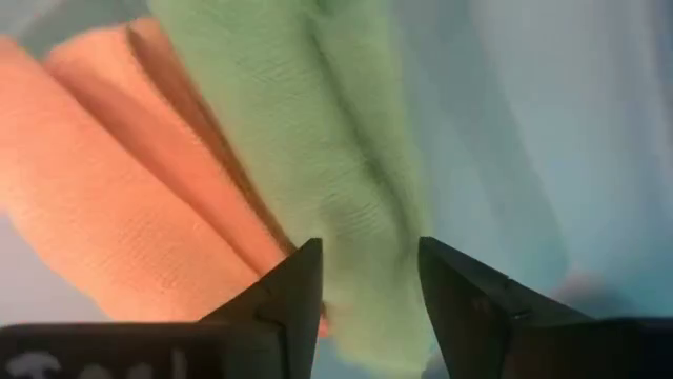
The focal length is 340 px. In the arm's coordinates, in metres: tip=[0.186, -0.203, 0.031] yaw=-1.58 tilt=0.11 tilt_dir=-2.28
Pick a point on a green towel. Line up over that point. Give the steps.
Green towel: pixel (314, 158)
Where the gripper would land: (362, 220)
Gap right in the image ≈ -0.017 m
Gap up in the image ≈ 0.023 m
Image right, in the arm's axes = (cos(yaw), sin(yaw)) = (cos(-1.58), sin(-1.58)) = (-0.009, -1.000)
Image up, in the arm's axes = (-sin(yaw), cos(yaw)) = (1.000, -0.009)
Move = gap right * image right + gap up * image up = -0.017 * (-0.009, -1.000) + 0.023 * (1.000, -0.009) = (0.023, 0.017) m
Goal = tip + move = (0.186, -0.203) + (0.023, 0.017) = (0.209, -0.186) m
Distance to move = sqrt(0.023^2 + 0.017^2) = 0.029 m
Already lined up (within 0.02 m)? 0.029 >= 0.02, so no
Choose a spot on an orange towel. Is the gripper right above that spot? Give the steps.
Orange towel: pixel (116, 200)
Where the gripper would land: (362, 220)
Gap right in the image ≈ -0.080 m
Gap up in the image ≈ 0.014 m
Image right, in the arm's axes = (cos(yaw), sin(yaw)) = (cos(-1.58), sin(-1.58)) = (-0.009, -1.000)
Image up, in the arm's axes = (-sin(yaw), cos(yaw)) = (1.000, -0.009)
Move = gap right * image right + gap up * image up = -0.080 * (-0.009, -1.000) + 0.014 * (1.000, -0.009) = (0.015, 0.080) m
Goal = tip + move = (0.186, -0.203) + (0.015, 0.080) = (0.201, -0.123) m
Distance to move = sqrt(0.015^2 + 0.080^2) = 0.081 m
Lined up (within 0.02 m)? 0.081 >= 0.02, so no
